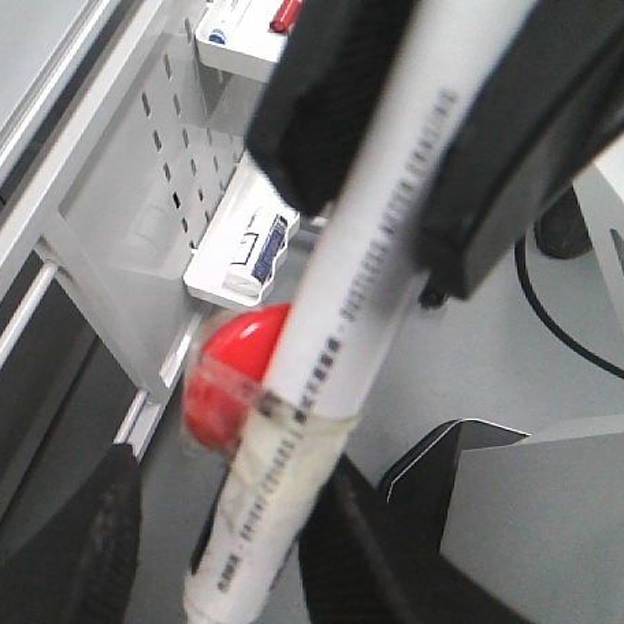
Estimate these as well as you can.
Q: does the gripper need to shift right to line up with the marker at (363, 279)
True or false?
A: True.
